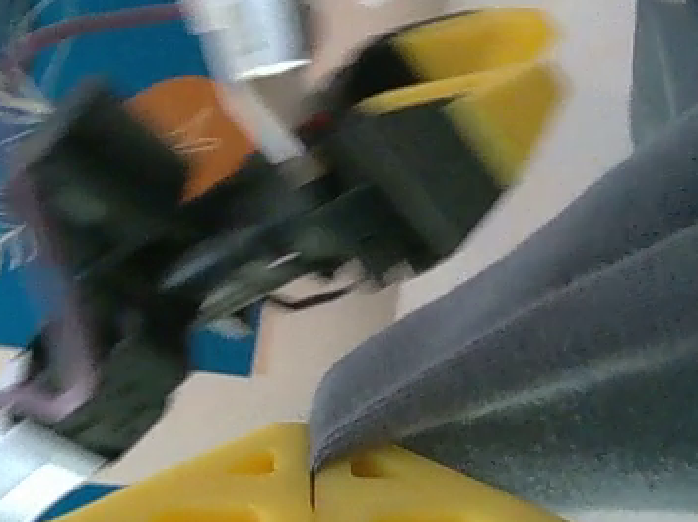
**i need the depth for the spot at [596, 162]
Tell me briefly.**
0.556 m.

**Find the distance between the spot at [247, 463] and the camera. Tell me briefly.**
0.083 m, roughly.

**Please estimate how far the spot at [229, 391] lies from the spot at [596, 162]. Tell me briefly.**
Around 0.450 m.

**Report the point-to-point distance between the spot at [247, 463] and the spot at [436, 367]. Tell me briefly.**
0.025 m or so.

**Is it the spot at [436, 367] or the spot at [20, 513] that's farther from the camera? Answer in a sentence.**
The spot at [20, 513] is the farther one.

